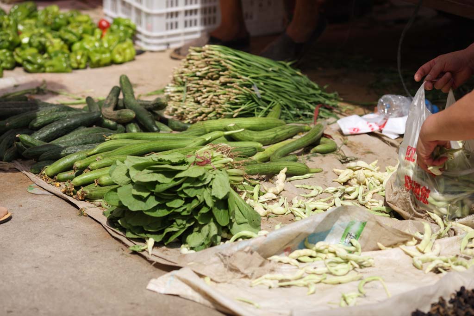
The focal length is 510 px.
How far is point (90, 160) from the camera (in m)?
3.848
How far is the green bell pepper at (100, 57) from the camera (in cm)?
678.9
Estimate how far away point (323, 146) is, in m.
4.582
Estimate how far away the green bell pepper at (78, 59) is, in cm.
673.0
